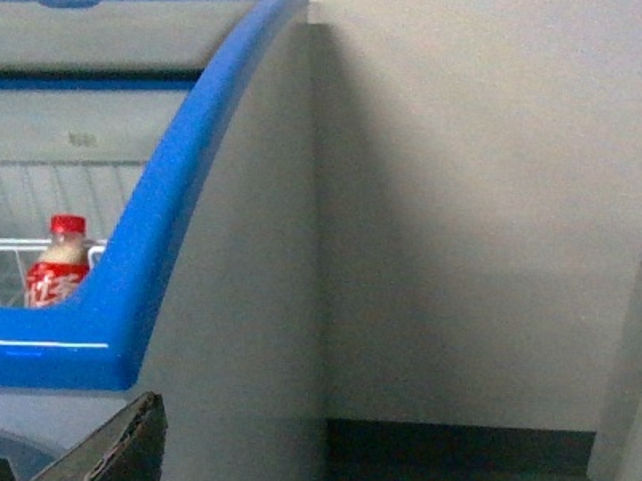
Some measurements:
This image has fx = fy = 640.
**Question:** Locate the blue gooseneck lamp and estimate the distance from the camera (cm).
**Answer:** Not in frame.

**Question:** Give me the side offset to the fridge at [160, 251], measured from the fingertips. Measure in cm.
**Answer:** Left by 11 cm.

